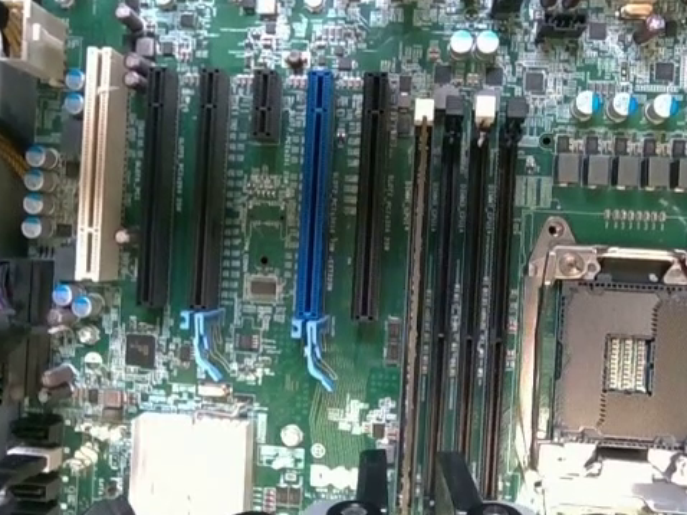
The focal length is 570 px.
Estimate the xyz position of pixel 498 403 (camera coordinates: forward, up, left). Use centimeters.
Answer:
(20.5, -5.3, -5.7)

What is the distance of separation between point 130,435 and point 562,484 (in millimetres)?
165

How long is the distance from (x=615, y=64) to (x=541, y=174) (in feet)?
0.160

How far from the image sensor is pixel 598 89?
202 mm

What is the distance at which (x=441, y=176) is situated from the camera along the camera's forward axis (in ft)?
0.675

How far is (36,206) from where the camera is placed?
21.9cm

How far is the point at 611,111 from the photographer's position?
19.7 cm

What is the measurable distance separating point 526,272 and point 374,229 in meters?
0.058

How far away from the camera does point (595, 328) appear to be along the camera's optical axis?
7.92 inches

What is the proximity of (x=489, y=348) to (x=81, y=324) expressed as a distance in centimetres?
15.8

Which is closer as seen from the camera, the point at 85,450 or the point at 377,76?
the point at 377,76

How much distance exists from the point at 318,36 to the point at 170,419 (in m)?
0.155

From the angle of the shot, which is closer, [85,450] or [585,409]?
[585,409]

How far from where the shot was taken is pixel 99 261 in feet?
0.690

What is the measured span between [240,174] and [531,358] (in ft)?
0.424

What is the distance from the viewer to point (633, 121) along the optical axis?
201mm

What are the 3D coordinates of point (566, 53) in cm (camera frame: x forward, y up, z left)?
(20.4, 7.5, -8.2)

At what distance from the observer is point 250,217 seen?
0.219 m

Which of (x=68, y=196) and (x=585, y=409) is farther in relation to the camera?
(x=68, y=196)

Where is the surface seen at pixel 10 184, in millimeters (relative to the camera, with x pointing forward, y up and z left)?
(225, 29, 130)

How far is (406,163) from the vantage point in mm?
211
